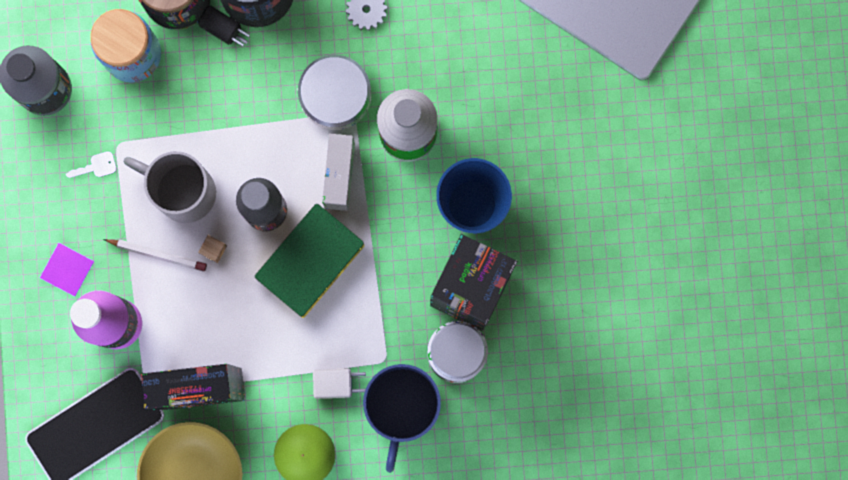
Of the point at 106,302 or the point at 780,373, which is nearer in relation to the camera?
the point at 106,302

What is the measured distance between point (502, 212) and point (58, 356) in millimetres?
544

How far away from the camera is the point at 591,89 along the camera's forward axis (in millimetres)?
2438

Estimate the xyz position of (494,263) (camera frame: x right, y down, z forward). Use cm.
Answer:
(7.6, 2.5, 221.9)

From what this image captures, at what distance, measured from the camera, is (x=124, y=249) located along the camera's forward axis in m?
2.41

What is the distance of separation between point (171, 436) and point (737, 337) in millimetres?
666

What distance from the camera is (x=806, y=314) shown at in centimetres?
241.5

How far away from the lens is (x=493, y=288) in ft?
7.27

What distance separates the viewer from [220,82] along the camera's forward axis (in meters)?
2.44

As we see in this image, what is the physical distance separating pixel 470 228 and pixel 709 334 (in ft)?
1.01

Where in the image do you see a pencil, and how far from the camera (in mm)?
(158,254), 2408 mm

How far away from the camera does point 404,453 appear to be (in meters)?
2.40

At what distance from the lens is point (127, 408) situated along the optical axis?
239.6 centimetres

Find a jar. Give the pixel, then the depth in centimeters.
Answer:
[125,45], 233.0 centimeters

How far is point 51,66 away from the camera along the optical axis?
2.33 m

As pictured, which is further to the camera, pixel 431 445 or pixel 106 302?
pixel 431 445

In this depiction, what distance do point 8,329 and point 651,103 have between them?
79.7cm

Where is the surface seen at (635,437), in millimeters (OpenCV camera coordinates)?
(245, 229, 2402)
